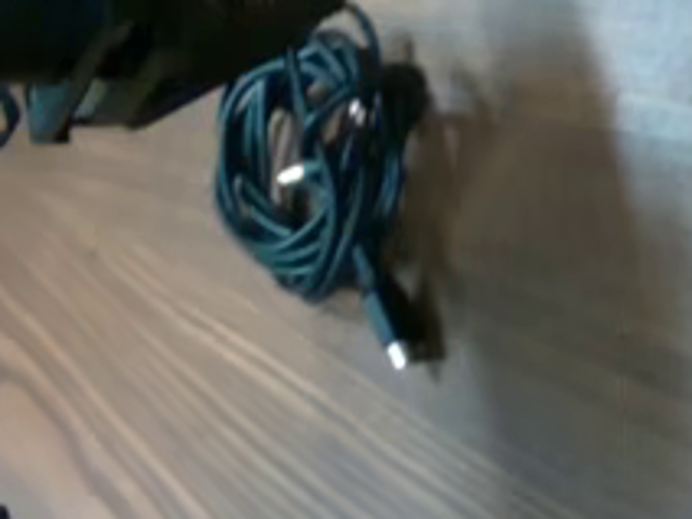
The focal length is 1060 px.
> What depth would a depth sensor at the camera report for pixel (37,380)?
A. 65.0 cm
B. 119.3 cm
A
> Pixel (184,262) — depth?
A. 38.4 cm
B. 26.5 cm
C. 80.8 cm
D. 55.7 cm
D
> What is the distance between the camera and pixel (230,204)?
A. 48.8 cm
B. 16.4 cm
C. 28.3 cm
A
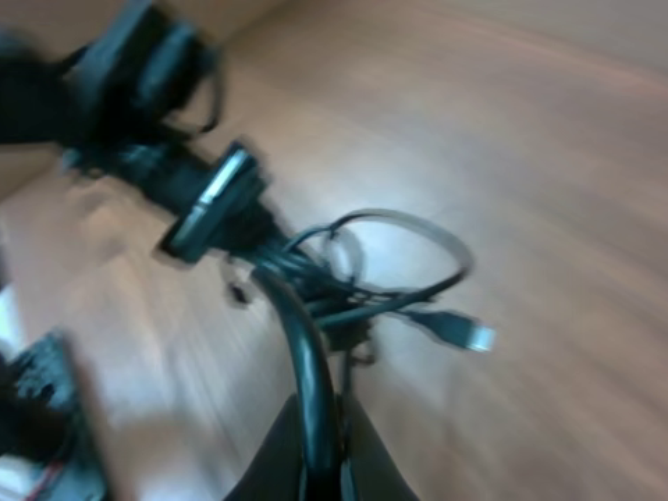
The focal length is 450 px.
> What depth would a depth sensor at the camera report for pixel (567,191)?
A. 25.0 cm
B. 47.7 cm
B
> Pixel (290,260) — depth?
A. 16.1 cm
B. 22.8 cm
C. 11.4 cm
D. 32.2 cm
D
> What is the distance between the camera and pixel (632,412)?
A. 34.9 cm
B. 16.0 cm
A
